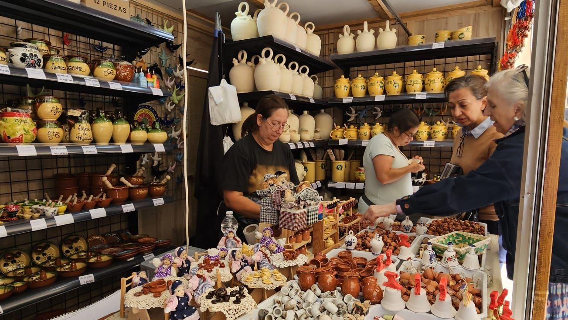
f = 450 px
Operator: depth of the woman in black t-shirt seen at 257,158
Give it in centimeters.
Robot: 246 centimeters.
Operator: So is the spot at pixel 114,197 further from the camera than 100 centimeters, would you say?
Robot: Yes.
Operator: Let me know the depth of the woman in navy jacket seen at 504,188. Give it in centimeters.
Robot: 168 centimeters.
